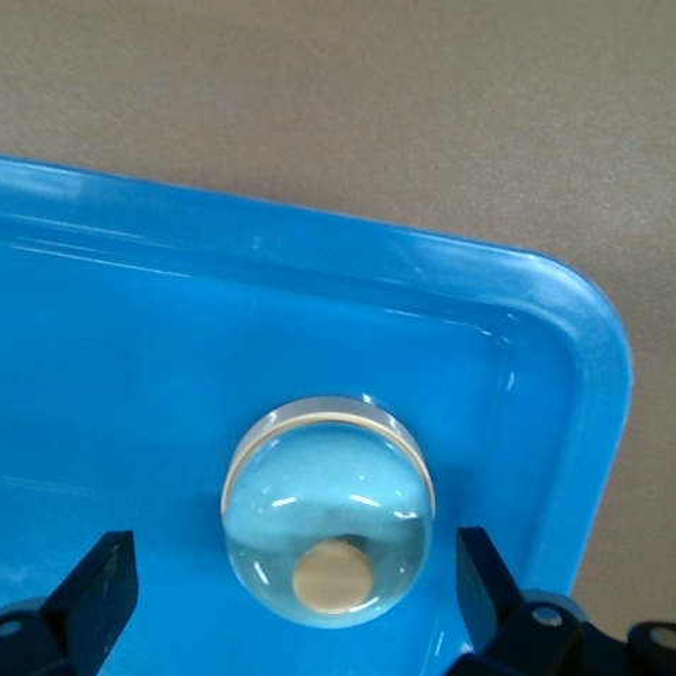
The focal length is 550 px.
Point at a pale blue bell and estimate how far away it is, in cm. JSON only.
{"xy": [328, 514], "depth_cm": 13.6}
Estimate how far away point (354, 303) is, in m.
0.159
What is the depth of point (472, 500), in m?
0.172
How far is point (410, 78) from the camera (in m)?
0.147
